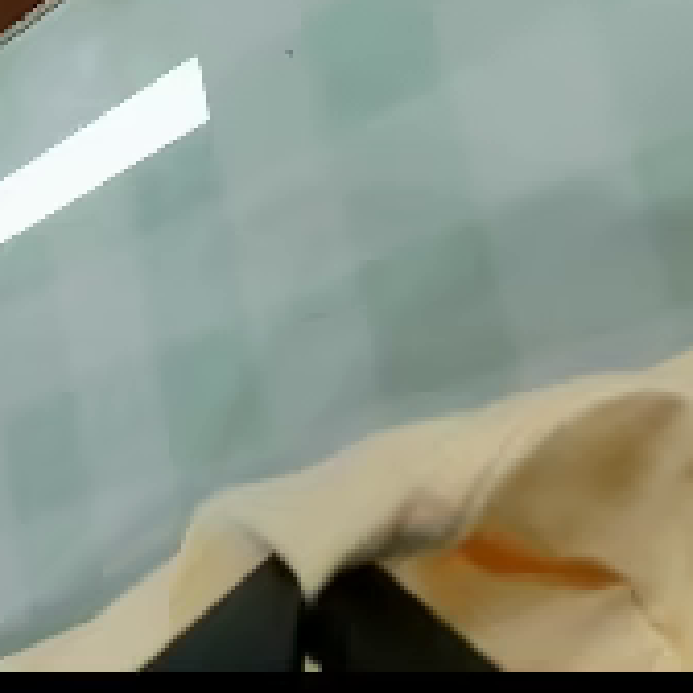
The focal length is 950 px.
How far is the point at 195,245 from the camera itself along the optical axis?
0.294m

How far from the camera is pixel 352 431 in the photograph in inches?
10.20

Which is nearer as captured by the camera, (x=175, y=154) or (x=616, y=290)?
(x=616, y=290)

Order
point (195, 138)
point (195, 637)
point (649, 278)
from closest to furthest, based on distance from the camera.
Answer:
point (195, 637) < point (649, 278) < point (195, 138)

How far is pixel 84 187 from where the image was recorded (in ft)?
1.061

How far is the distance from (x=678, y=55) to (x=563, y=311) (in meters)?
0.063

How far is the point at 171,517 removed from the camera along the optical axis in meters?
0.291

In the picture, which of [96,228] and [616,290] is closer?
[616,290]

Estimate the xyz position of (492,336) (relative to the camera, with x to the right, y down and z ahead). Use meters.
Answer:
(0.037, -0.003, 0.241)

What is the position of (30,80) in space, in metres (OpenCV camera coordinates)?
(-0.113, -0.095, 0.338)

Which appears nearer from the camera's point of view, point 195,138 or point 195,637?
point 195,637

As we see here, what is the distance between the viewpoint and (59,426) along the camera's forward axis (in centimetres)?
32.1

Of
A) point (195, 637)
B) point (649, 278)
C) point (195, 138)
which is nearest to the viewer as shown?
point (195, 637)

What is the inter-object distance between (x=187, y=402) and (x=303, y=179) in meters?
0.077

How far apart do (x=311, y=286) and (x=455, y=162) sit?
2.11 inches

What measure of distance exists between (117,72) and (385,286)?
0.129 metres

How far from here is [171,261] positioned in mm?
299

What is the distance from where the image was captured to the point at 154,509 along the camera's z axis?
29.5 centimetres

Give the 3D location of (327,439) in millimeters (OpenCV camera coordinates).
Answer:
(-5, 26, 263)

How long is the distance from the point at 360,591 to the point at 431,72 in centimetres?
15.0

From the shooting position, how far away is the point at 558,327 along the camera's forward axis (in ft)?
0.762

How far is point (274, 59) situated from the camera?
283 mm

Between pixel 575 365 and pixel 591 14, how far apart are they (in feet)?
0.278
